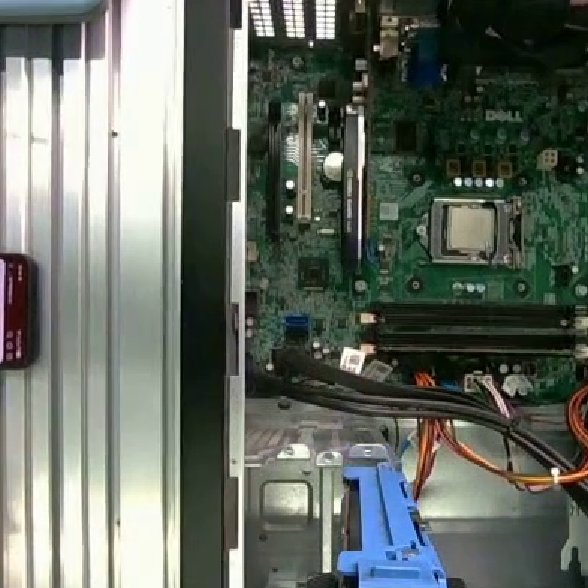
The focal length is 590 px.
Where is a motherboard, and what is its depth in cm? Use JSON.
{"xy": [421, 198], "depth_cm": 41.2}
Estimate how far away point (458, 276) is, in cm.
41.3
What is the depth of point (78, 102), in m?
0.418
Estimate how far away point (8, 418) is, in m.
0.418
